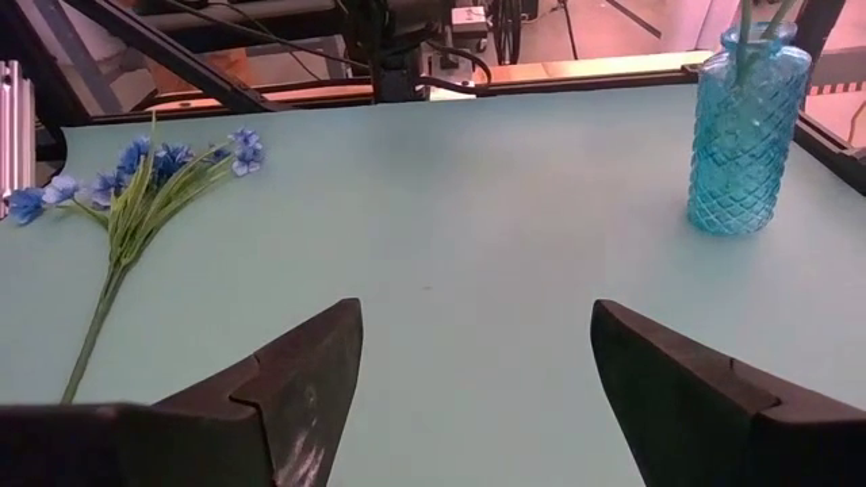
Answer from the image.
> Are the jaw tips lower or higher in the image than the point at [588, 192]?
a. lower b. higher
a. lower
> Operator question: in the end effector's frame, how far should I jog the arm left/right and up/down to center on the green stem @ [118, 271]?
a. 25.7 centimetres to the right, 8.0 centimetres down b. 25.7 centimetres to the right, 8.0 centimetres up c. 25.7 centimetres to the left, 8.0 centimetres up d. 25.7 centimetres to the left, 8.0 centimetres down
d. 25.7 centimetres to the left, 8.0 centimetres down
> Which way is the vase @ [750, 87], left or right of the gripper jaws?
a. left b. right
b. right
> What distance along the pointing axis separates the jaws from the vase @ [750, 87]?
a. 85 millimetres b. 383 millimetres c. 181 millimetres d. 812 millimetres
c. 181 millimetres
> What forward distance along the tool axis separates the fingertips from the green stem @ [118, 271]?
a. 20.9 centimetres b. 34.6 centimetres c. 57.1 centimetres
a. 20.9 centimetres
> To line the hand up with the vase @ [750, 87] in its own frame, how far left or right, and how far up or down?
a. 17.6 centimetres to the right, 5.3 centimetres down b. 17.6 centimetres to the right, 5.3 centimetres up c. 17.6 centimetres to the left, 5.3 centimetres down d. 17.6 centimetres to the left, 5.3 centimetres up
b. 17.6 centimetres to the right, 5.3 centimetres up
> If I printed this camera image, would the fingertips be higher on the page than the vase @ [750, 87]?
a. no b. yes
a. no
